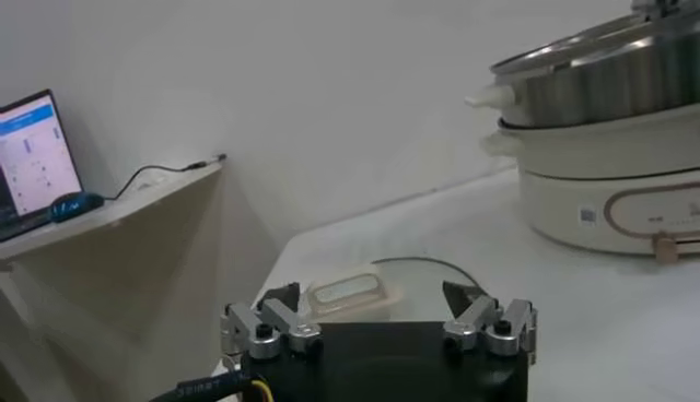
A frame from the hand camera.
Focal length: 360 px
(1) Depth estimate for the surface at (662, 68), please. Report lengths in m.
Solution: The surface at (662, 68) sits about 0.283 meters away.
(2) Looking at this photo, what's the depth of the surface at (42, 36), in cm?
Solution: The camera is 74.9 centimeters from the surface at (42, 36).
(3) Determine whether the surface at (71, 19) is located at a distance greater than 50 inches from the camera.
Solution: no
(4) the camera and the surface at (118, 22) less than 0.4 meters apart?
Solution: no
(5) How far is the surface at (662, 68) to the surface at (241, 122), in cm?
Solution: Around 68.7 centimeters, point to point.
